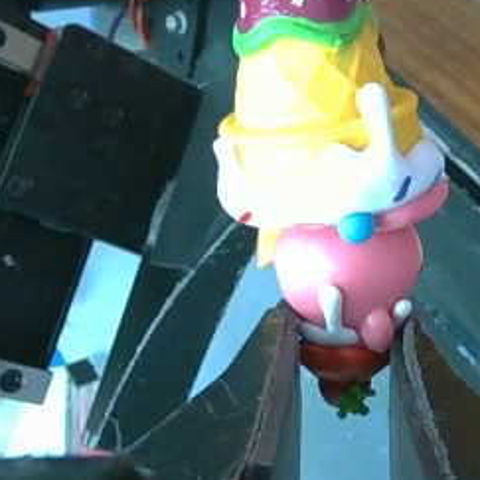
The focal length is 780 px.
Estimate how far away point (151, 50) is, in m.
0.492
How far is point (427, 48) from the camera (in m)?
0.320
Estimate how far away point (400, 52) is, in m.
0.334
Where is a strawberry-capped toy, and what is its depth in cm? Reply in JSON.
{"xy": [328, 162], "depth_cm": 12.1}
